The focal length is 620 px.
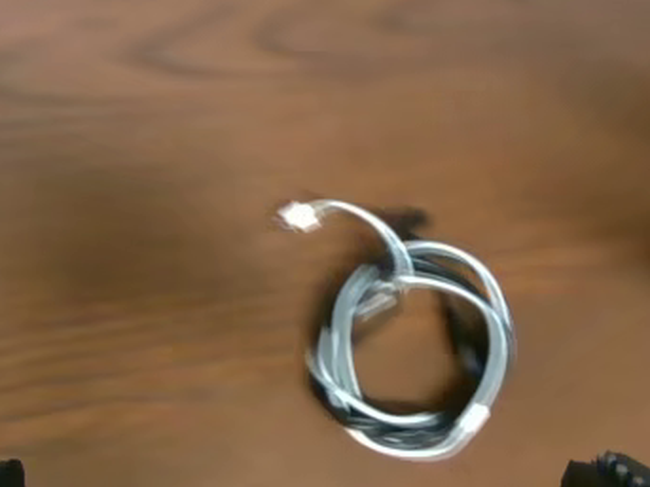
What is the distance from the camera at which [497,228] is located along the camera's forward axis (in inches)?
17.65

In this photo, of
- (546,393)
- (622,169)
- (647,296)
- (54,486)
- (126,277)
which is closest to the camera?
(54,486)

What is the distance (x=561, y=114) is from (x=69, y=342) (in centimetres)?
41.2

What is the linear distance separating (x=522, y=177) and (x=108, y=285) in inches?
12.17

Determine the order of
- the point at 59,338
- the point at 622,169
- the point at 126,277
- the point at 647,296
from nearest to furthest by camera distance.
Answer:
the point at 59,338 < the point at 126,277 < the point at 647,296 < the point at 622,169

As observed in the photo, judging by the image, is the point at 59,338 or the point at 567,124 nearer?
the point at 59,338

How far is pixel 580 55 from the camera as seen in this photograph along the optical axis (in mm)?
550

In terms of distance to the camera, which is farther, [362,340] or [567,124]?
[567,124]

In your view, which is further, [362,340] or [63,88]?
[63,88]

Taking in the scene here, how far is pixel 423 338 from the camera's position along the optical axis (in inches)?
15.60

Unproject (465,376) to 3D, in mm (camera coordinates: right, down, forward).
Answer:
(89, 84, 392)

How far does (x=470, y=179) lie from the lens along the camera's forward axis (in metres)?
0.463

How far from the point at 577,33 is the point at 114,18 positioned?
0.394 m

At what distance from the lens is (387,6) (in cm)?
52.3

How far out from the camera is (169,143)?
1.368 feet

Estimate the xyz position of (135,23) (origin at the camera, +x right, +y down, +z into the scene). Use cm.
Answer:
(-14.0, -16.2, 45.5)

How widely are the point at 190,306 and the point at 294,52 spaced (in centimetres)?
22.1

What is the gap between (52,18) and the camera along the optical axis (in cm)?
44.0

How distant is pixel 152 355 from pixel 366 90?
25.7 centimetres

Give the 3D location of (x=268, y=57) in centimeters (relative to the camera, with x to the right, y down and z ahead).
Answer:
(-4.3, -14.0, 46.9)

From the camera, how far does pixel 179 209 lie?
0.397 m

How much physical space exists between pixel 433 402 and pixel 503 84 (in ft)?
0.904

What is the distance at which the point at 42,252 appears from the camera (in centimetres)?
36.3
